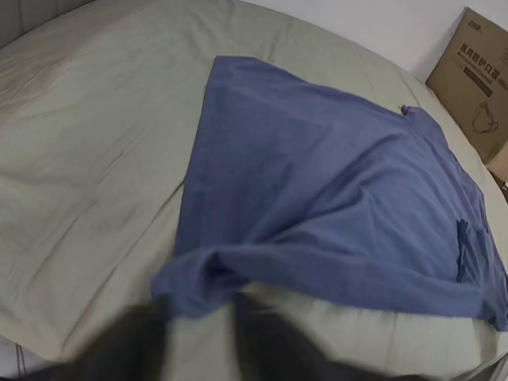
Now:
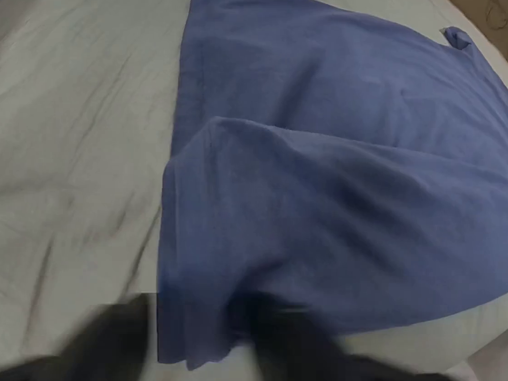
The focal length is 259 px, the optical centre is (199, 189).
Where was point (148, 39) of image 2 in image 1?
[171, 105]
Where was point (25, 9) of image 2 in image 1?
[78, 43]
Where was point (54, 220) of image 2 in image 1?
[79, 210]
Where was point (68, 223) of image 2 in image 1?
[88, 214]
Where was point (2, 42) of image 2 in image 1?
[56, 66]
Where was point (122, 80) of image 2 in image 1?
[147, 131]
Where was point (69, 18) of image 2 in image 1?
[115, 68]
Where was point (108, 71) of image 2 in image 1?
[137, 121]
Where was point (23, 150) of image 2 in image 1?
[64, 157]
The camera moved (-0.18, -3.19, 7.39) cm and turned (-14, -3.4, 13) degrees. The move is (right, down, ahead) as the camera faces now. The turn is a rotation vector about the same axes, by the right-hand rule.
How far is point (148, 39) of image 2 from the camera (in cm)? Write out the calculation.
Match in image 1: (171, 105)
Lens distortion: too large to triangulate
Estimated depth ≈ 22.3 cm
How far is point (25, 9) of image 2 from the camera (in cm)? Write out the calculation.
Match in image 1: (78, 43)
Lens distortion: too large to triangulate
Estimated depth ≈ 28.8 cm
